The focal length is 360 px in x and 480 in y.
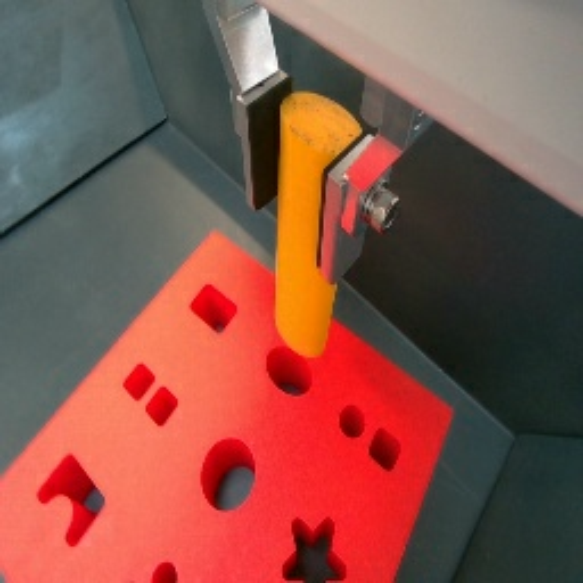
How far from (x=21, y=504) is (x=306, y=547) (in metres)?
0.186

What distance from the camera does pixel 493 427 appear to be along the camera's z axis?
11.47 inches

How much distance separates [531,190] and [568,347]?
8.7cm

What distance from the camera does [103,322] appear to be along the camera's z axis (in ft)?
1.141

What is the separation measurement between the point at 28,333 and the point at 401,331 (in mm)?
360

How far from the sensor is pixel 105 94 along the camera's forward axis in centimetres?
45.4

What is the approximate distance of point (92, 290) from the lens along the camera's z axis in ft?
1.198

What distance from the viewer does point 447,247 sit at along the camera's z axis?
0.277 m

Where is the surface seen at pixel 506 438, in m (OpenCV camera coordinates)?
(0.181, 0.090, 0.287)

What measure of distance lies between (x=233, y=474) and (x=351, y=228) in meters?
0.210

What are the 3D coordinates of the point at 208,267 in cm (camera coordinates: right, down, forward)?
(-6.7, -1.6, 31.0)

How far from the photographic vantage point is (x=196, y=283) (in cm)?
30.3

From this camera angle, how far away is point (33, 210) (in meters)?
0.414

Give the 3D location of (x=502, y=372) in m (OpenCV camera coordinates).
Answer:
(0.172, 0.048, 0.279)

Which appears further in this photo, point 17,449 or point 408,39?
point 17,449

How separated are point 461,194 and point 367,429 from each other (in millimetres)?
143

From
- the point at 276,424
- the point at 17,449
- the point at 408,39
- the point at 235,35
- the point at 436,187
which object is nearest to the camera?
the point at 408,39

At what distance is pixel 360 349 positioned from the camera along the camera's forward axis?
27.2cm

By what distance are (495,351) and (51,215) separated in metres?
0.474

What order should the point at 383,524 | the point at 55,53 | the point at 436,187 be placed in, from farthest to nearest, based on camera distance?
the point at 55,53, the point at 436,187, the point at 383,524

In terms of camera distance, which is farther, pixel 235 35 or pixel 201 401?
pixel 201 401

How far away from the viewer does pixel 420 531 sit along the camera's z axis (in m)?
0.259
